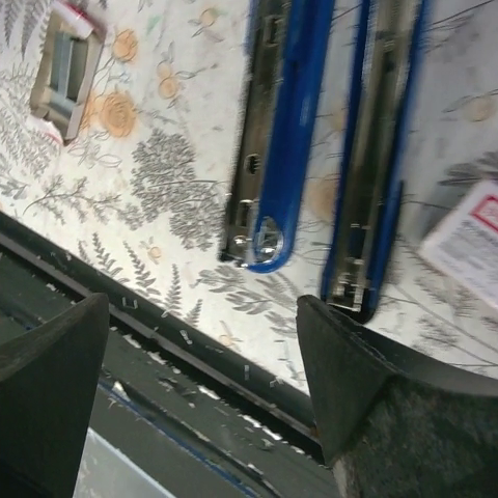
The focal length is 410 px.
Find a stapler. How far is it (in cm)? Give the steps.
Pixel: (388, 47)
Edges: (342, 154), (401, 162)
Apparent span = √((401 − 342)² + (162 − 154)²) = 60 px
Physical span ≈ 2.3 cm
Depth = focal length × physical span / apparent span = 410 × 2.3 / 60 = 15.7 cm
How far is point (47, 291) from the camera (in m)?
0.348
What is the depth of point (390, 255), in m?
0.190
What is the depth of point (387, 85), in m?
0.150
